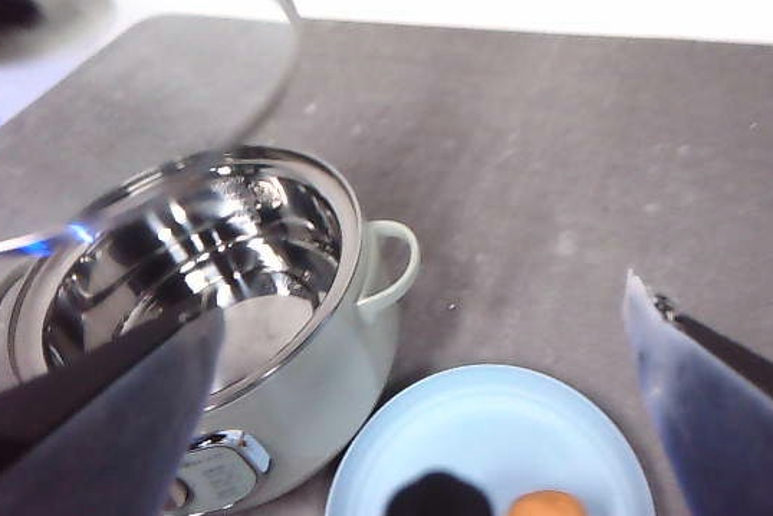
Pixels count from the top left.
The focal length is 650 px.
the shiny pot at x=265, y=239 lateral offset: 5.2 in left
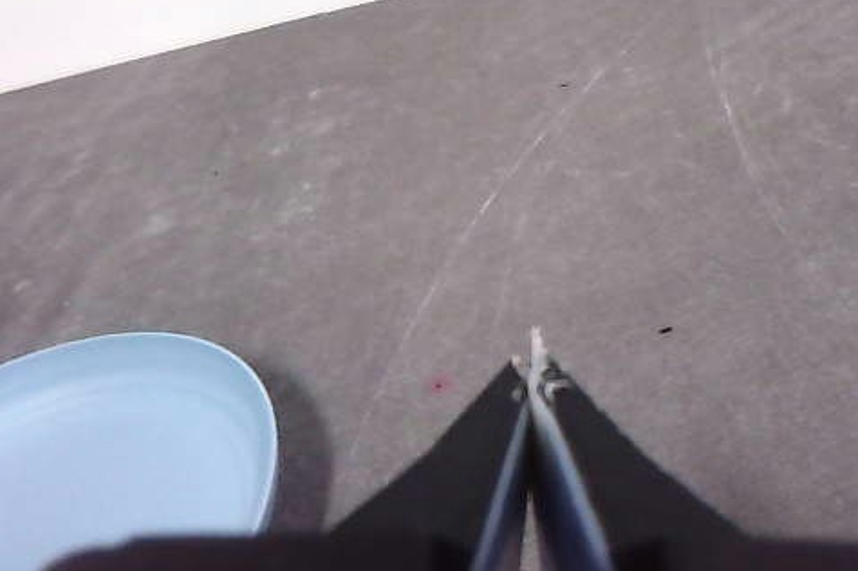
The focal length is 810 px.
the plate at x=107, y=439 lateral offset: 6.4 in left
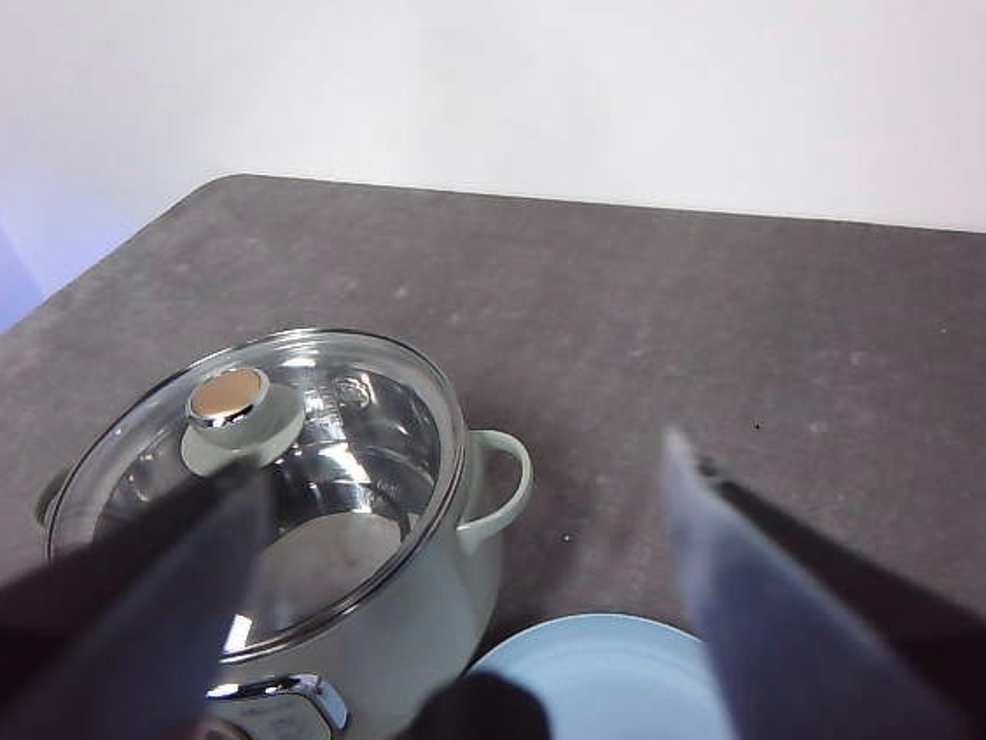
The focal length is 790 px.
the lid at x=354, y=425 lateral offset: 3.1 in left
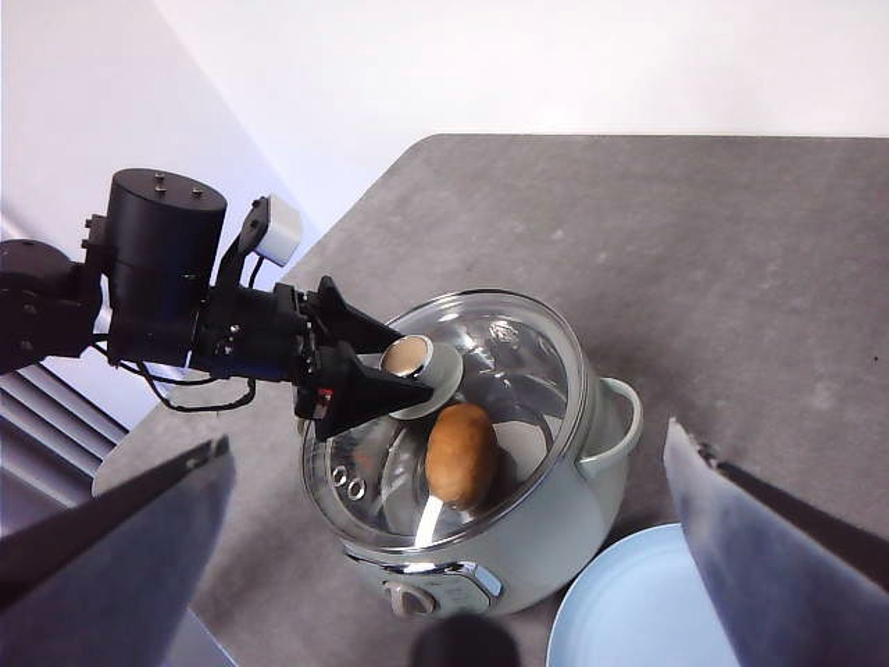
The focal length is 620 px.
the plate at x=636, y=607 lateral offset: 5.2 in right
